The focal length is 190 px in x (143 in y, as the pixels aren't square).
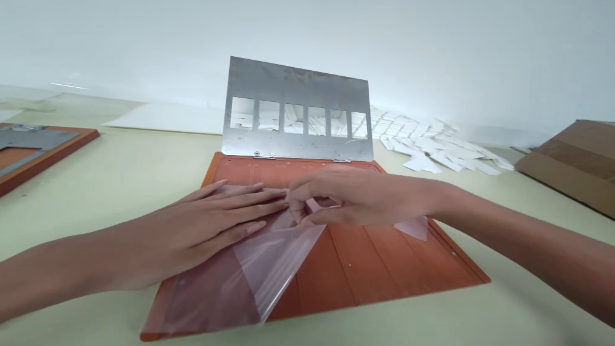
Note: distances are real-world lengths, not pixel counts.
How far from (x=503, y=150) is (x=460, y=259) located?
2.633ft

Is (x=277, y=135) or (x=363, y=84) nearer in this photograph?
(x=277, y=135)

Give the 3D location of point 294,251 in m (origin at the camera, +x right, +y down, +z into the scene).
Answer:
(-0.013, 0.099, 0.189)

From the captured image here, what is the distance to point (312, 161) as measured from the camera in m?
0.35

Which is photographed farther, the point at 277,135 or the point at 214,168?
the point at 277,135

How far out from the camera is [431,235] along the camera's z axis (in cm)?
25.2

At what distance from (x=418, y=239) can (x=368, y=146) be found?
233 mm

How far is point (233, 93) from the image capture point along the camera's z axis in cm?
32.3

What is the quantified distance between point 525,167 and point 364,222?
2.118 feet

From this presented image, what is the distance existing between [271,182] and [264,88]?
0.23 meters

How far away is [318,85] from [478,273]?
434 millimetres

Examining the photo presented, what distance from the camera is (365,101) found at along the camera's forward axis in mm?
396

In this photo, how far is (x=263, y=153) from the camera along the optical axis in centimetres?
32.5

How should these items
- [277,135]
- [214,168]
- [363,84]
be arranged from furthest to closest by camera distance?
[363,84] → [277,135] → [214,168]

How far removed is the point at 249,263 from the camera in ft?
0.57

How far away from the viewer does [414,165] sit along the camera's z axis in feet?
1.46

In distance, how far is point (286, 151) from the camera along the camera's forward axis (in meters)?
0.34

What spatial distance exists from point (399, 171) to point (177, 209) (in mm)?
394

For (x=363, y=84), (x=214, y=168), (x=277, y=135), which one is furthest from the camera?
(x=363, y=84)

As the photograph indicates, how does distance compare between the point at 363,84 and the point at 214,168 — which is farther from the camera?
the point at 363,84

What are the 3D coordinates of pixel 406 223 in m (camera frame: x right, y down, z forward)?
(0.128, 0.087, 0.259)

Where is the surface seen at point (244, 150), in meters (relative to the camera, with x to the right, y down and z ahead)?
(-0.106, -0.049, 0.315)

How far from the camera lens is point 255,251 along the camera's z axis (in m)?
0.19
